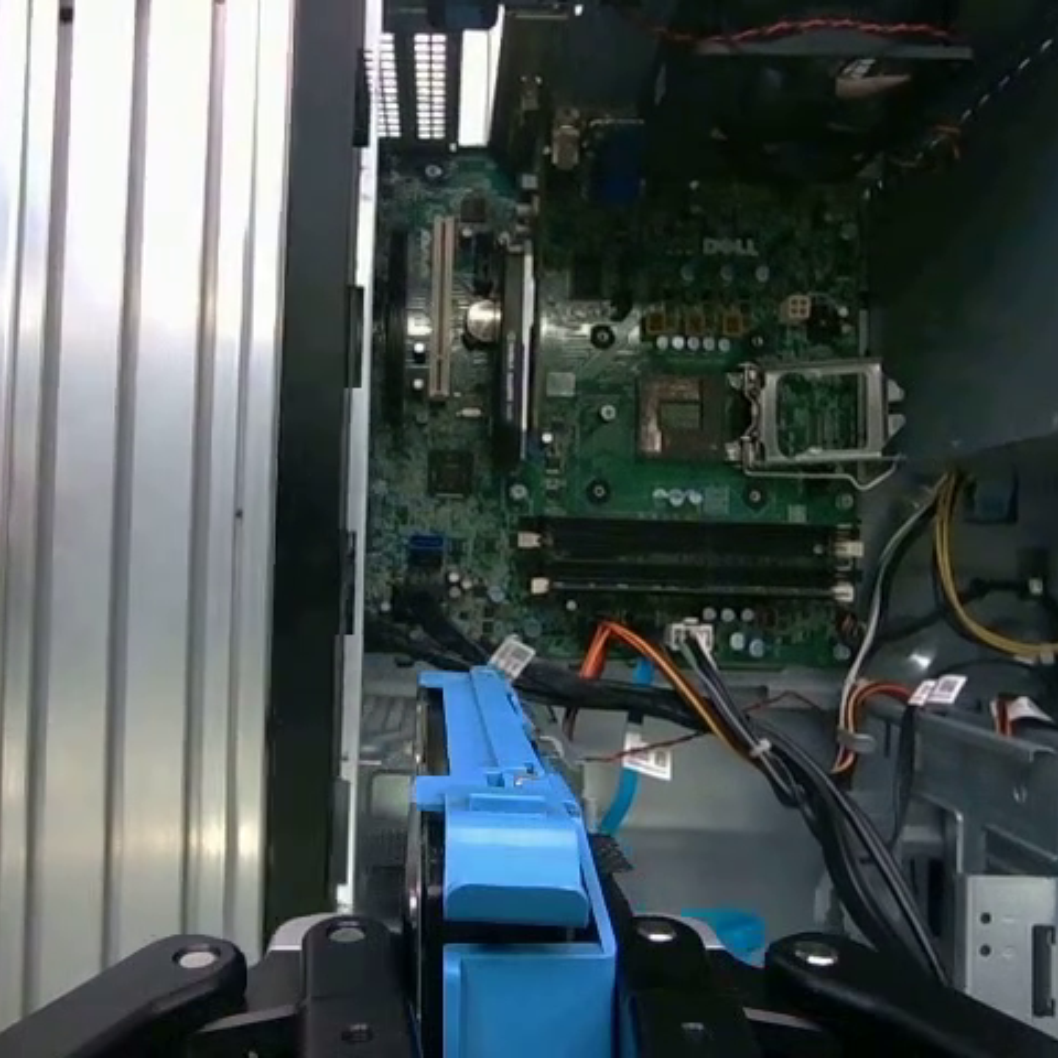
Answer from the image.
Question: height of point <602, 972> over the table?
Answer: around 329mm

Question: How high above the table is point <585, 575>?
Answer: around 27mm

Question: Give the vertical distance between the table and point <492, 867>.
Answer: around 325mm

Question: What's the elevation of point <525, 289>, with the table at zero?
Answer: around 87mm

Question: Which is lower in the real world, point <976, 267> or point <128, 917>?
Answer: point <128, 917>

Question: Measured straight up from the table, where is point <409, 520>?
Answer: around 18mm

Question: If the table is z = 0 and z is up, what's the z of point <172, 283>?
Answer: around 0mm

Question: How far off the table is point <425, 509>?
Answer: around 17mm

